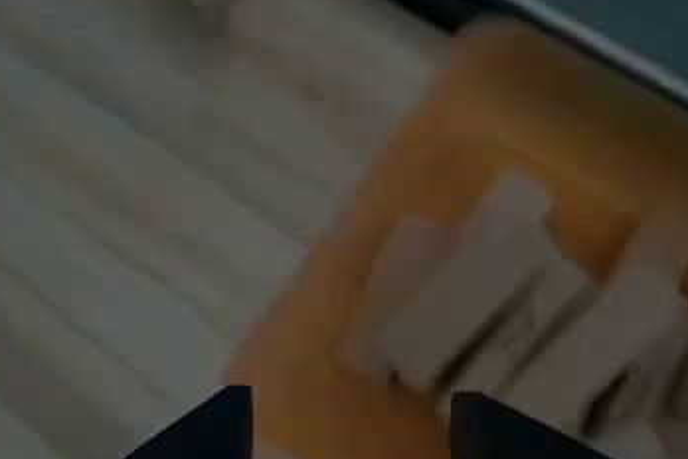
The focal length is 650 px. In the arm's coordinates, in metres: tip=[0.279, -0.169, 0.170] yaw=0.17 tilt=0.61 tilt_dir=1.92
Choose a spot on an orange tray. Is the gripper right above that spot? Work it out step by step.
Orange tray: pixel (526, 109)
Spot straight below the gripper: (373, 440)
Error right in the picture ≈ 0.072 m
Error up in the picture ≈ 0.146 m
Picture right, in the arm's axes = (cos(yaw), sin(yaw)) = (cos(0.17), sin(0.17)) = (0.986, 0.169)
Picture up, in the arm's axes = (-sin(yaw), cos(yaw)) = (-0.169, 0.986)
Move = error right × picture right + error up × picture up = 0.072 × (0.986, 0.169) + 0.146 × (-0.169, 0.986) = (0.046, 0.156) m
Goal = tip + move = (0.279, -0.169) + (0.046, 0.156) = (0.325, -0.013) m
Length of the move = √(0.046² + 0.156²) = 0.163 m
Lined up (within 0.02 m)? 0.163 ≥ 0.02, so no
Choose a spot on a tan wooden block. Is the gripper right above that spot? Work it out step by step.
Tan wooden block: pixel (418, 246)
Spot straight below the gripper: (373, 440)
Error right in the picture ≈ 0.021 m
Error up in the picture ≈ 0.083 m
Picture right, in the arm's axes = (cos(yaw), sin(yaw)) = (cos(0.17), sin(0.17)) = (0.986, 0.169)
Picture up, in the arm's axes = (-sin(yaw), cos(yaw)) = (-0.169, 0.986)
Move = error right × picture right + error up × picture up = 0.021 × (0.986, 0.169) + 0.083 × (-0.169, 0.986) = (0.007, 0.085) m
Goal = tip + move = (0.279, -0.169) + (0.007, 0.085) = (0.286, -0.084) m
Length of the move = √(0.007² + 0.085²) = 0.085 m
Lined up (within 0.02 m)? 0.085 ≥ 0.02, so no
